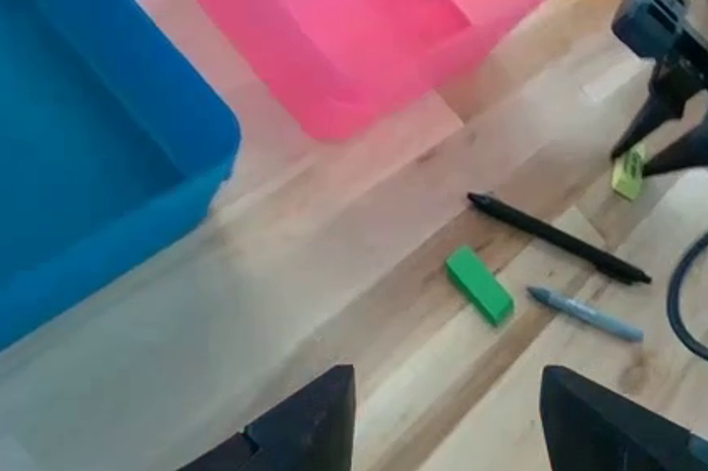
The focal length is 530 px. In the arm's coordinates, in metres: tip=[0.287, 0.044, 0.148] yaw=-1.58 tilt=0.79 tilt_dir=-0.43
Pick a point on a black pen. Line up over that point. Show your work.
Black pen: at (498, 210)
Going straight down, the gripper lands at: (301, 452)
Error right in the image ≈ 0.113 m
Error up in the image ≈ 0.149 m
Image right, in the arm's axes = (cos(yaw), sin(yaw)) = (cos(-1.58), sin(-1.58)) = (-0.009, -1.000)
Image up, in the arm's axes = (-sin(yaw), cos(yaw)) = (1.000, -0.009)
Move = error right · image right + error up · image up = 0.113 · (-0.009, -1.000) + 0.149 · (1.000, -0.009) = (0.148, -0.114) m
Goal = tip + move = (0.287, 0.044) + (0.148, -0.114) = (0.435, -0.070) m
Distance to move = √(0.148² + (-0.114)²) = 0.187 m
Lined up to begin with (within 0.02 m)? 0.187 ≥ 0.02, so no
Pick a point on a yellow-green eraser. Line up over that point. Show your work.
Yellow-green eraser: at (626, 178)
Going straight down, the gripper lands at: (301, 452)
Error right in the image ≈ 0.228 m
Error up in the image ≈ 0.202 m
Image right, in the arm's axes = (cos(yaw), sin(yaw)) = (cos(-1.58), sin(-1.58)) = (-0.009, -1.000)
Image up, in the arm's axes = (-sin(yaw), cos(yaw)) = (1.000, -0.009)
Move = error right · image right + error up · image up = 0.228 · (-0.009, -1.000) + 0.202 · (1.000, -0.009) = (0.200, -0.230) m
Goal = tip + move = (0.287, 0.044) + (0.200, -0.230) = (0.487, -0.186) m
Distance to move = √(0.200² + (-0.230)²) = 0.305 m
Lined up to begin with (within 0.02 m)? 0.305 ≥ 0.02, so no
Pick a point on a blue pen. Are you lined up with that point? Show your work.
Blue pen: at (546, 296)
Going straight down, the gripper lands at: (301, 452)
Error right in the image ≈ 0.144 m
Error up in the image ≈ 0.096 m
Image right, in the arm's axes = (cos(yaw), sin(yaw)) = (cos(-1.58), sin(-1.58)) = (-0.009, -1.000)
Image up, in the arm's axes = (-sin(yaw), cos(yaw)) = (1.000, -0.009)
Move = error right · image right + error up · image up = 0.144 · (-0.009, -1.000) + 0.096 · (1.000, -0.009) = (0.095, -0.145) m
Goal = tip + move = (0.287, 0.044) + (0.095, -0.145) = (0.382, -0.101) m
Distance to move = √(0.095² + (-0.145)²) = 0.173 m
Lined up (within 0.02 m)? 0.173 ≥ 0.02, so no
